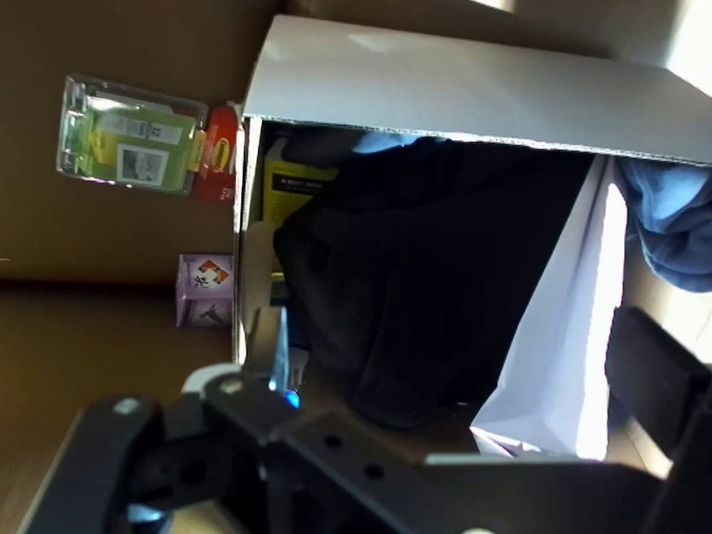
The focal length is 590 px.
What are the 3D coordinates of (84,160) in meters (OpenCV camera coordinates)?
(-0.256, -0.101, 0.550)

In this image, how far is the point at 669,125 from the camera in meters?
0.431

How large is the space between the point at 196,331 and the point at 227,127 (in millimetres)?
229

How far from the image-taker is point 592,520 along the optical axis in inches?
3.33

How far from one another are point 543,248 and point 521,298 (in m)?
0.043

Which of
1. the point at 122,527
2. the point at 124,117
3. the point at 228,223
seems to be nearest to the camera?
the point at 122,527

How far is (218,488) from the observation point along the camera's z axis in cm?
11.5

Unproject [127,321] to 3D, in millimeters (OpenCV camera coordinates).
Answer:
(-253, 60, 649)

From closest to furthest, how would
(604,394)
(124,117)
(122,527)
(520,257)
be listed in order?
(122,527)
(604,394)
(520,257)
(124,117)

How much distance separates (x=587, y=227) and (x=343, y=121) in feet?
0.626

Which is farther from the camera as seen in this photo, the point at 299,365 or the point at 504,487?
the point at 299,365

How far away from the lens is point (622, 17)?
607mm

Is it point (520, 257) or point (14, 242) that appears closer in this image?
point (520, 257)

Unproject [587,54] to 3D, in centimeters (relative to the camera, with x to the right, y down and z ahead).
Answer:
(23.6, -21.7, 61.5)

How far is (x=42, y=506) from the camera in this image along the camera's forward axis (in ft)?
0.270

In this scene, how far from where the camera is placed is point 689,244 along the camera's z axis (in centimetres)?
45.0

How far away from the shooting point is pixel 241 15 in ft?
1.780

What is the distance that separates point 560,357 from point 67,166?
1.534 feet

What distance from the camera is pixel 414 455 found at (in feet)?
1.790

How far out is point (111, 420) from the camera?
10.1 cm

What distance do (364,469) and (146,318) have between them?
624 mm

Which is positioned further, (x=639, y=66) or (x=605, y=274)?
(x=639, y=66)

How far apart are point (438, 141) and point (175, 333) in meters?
0.368
